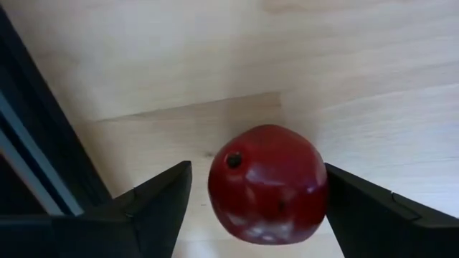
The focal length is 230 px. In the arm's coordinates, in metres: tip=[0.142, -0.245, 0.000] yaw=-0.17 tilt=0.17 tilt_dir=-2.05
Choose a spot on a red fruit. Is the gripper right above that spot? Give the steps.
Red fruit: pixel (268, 185)
Spot straight below the gripper: (252, 171)
Gap right in the picture ≈ 0.004 m
Gap up in the picture ≈ 0.015 m (measured parallel to the ground, though from here the point appears below the landing spot)
Picture right, in the arm's axes = (cos(yaw), sin(yaw)) = (cos(-0.17), sin(-0.17)) = (0.986, -0.169)
Picture up, in the arm's axes = (-sin(yaw), cos(yaw)) = (0.169, 0.986)
Move = gap right × picture right + gap up × picture up = 0.004 × (0.986, -0.169) + 0.015 × (0.169, 0.986) = (0.006, 0.014) m
Goal = tip + move = (0.142, -0.245) + (0.006, 0.014) = (0.148, -0.231) m
Distance to move = √(0.006² + 0.014²) = 0.015 m
Lined up (within 0.02 m)? 0.015 < 0.02, so yes
